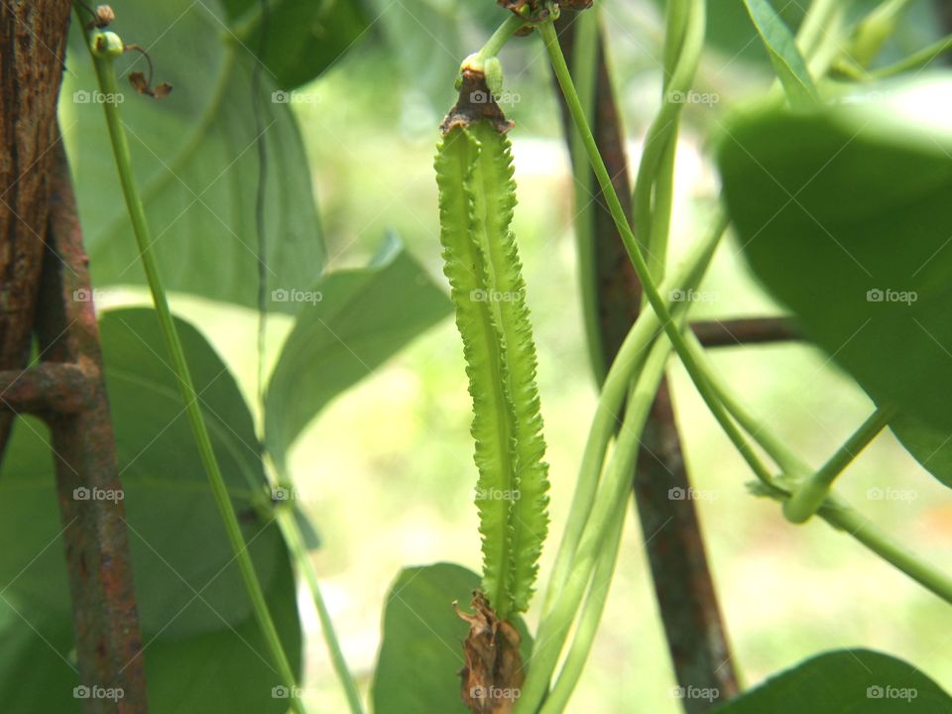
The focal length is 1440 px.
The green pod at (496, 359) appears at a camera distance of 314 mm.
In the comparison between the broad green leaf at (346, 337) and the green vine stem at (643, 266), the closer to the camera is the green vine stem.
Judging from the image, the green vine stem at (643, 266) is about 115 mm long.
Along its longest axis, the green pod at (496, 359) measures 106 mm.
